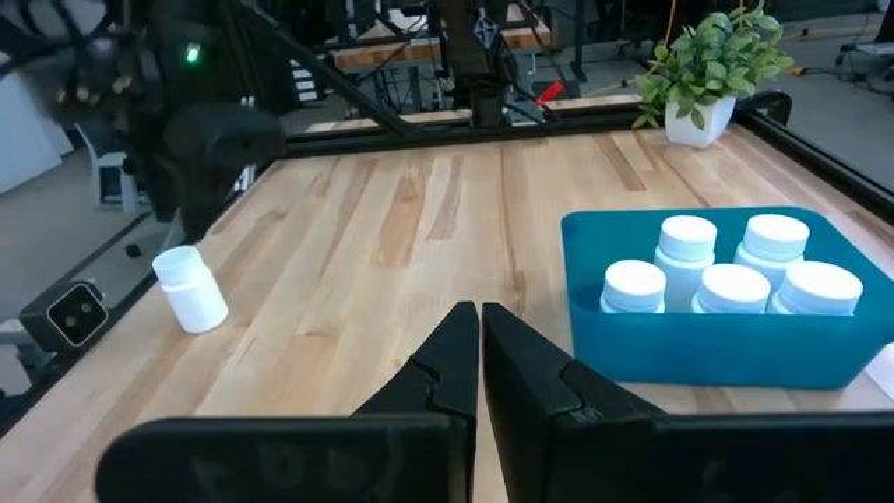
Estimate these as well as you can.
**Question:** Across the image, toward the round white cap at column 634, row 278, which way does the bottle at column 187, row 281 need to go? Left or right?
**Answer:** Right

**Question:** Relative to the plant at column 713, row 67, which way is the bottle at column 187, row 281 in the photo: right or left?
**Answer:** Left

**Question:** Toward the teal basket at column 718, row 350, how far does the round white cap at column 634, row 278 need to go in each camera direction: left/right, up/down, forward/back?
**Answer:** Right: 1.8 in, down: 1.7 in, back: 0.5 in

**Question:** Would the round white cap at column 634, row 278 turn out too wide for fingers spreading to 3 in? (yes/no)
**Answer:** No

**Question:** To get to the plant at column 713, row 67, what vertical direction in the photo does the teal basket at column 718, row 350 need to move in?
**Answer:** Up

